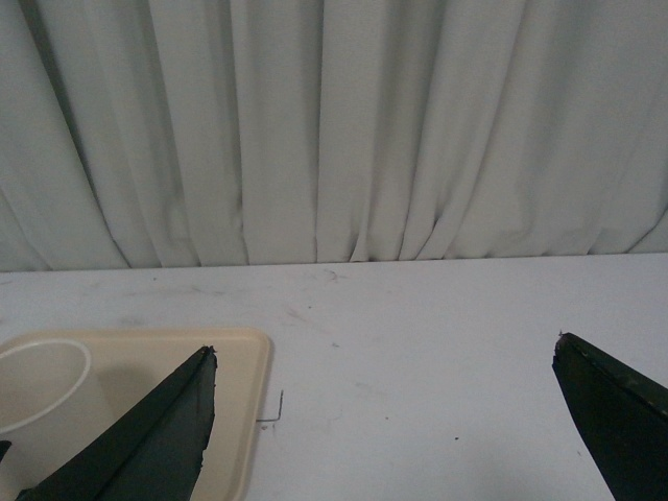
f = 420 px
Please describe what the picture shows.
A white, cup-like container rests on a beige tray at the left of a white table, with pale curtains behind and two dark gripper fingers at the edges of the view.
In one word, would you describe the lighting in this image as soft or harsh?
Soft
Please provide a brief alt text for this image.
Cup-like container on a beige tray
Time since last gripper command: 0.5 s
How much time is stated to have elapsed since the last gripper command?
The stated time since the last gripper command is 0.5 s.
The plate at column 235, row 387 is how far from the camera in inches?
16.8 inches
